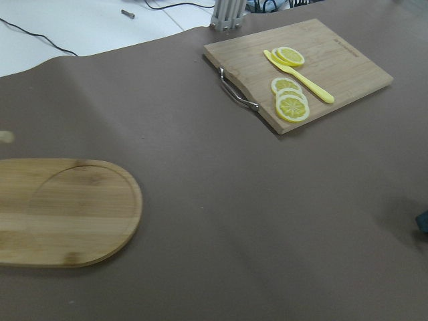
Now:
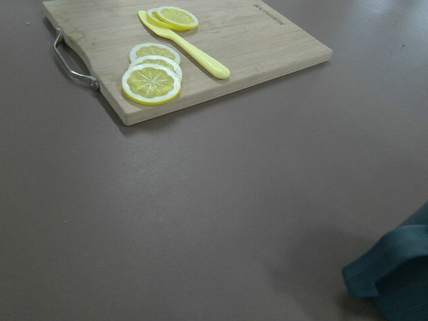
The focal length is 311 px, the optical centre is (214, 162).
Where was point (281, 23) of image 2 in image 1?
[356, 56]
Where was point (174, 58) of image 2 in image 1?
[298, 89]
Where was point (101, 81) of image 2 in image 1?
[262, 106]
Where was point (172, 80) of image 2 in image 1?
[303, 105]
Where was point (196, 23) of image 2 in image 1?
[303, 60]
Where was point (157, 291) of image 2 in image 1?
[323, 224]
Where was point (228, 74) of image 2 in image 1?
[333, 100]
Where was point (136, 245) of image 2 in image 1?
[307, 202]
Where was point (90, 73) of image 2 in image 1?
[249, 99]
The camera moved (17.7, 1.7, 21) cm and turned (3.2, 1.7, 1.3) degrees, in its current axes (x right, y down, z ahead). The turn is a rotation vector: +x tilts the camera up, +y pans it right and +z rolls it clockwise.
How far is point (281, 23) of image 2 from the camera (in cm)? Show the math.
Same point in image 1: (356, 56)
Lens distortion: small
Without the rotation = (356, 56) rotated by (-3.2, -1.7, -1.3) degrees = (340, 73)
Shift in x = 340 - 281 = 59 px
Pixels from centre = 340 - 214 = 126 px
Depth = (focal length · move right - pixels from centre · move ahead) / shift = (311 · 17.7 - 126 · 21) / 59 = (5504.7 - 2646) / 59 = 2858.7 / 59 = 48.5 cm
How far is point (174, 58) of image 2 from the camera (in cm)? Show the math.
Same point in image 1: (298, 89)
Lens distortion: small
Without the rotation = (298, 89) rotated by (-3.2, -1.7, -1.3) degrees = (286, 106)
Shift in x = 286 - 174 = 112 px
Pixels from centre = 286 - 214 = 72 px
Depth = (focal length · move right - pixels from centre · move ahead) / shift = (311 · 17.7 - 72 · 21) / 112 = (5504.7 - 1512) / 112 = 3992.7 / 112 = 35.6 cm
